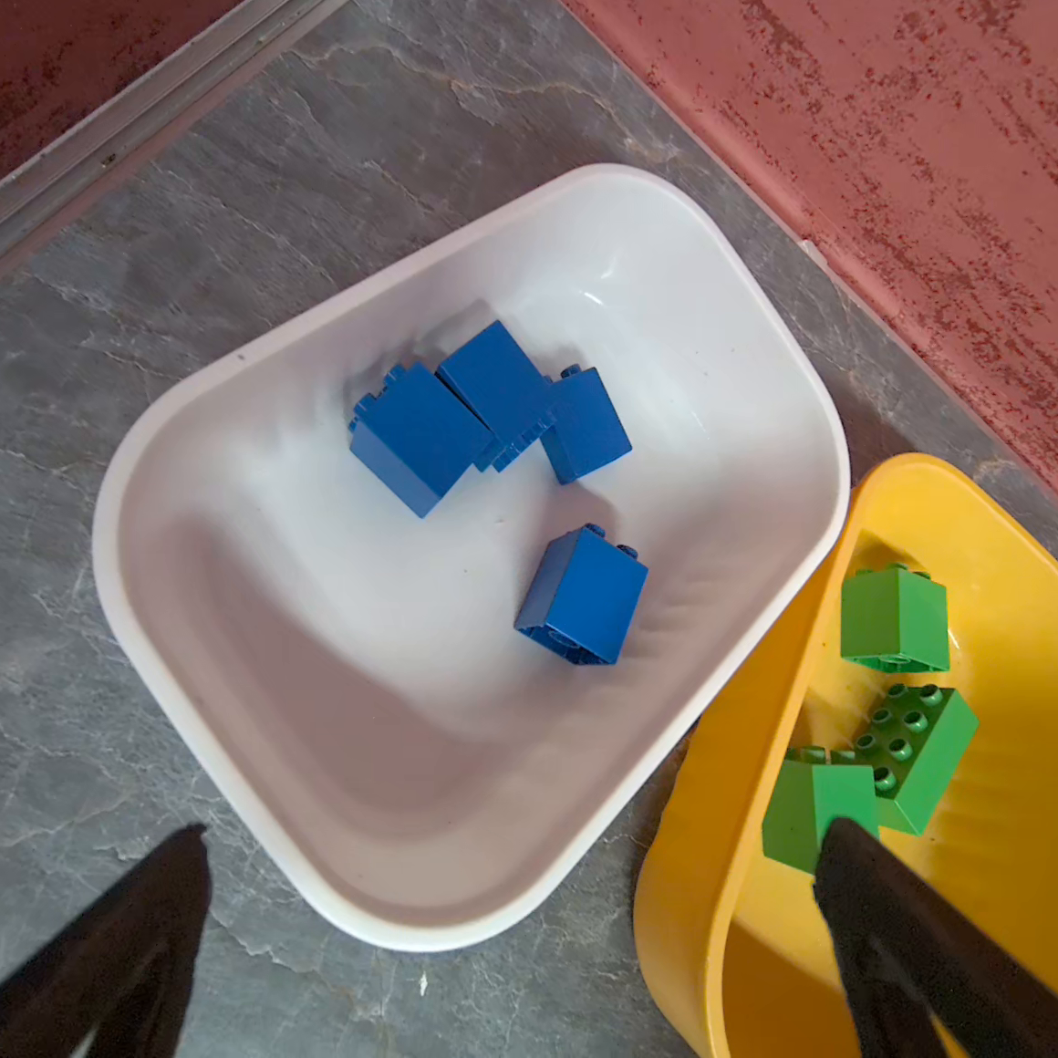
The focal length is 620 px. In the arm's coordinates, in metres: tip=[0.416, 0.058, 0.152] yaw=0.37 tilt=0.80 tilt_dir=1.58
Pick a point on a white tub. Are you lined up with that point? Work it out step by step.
White tub: at (403, 721)
Going straight down, the gripper lands at: (372, 766)
Gap right in the image: about 0.011 m
Gap up in the image: about 0.014 m
Image right, in the arm's axes = (cos(yaw), sin(yaw)) = (cos(0.37), sin(0.37)) = (0.932, 0.362)
Image up, in the arm's axes = (-sin(yaw), cos(yaw)) = (-0.362, 0.932)
Move = gap right * image right + gap up * image up = 0.011 * (0.932, 0.362) + 0.014 * (-0.362, 0.932) = (0.005, 0.017) m
Goal = tip + move = (0.416, 0.058) + (0.005, 0.017) = (0.421, 0.075) m
Length of the move = sqrt(0.005^2 + 0.017^2) = 0.018 m
Lined up (within 0.02 m)? 0.018 < 0.02, so yes
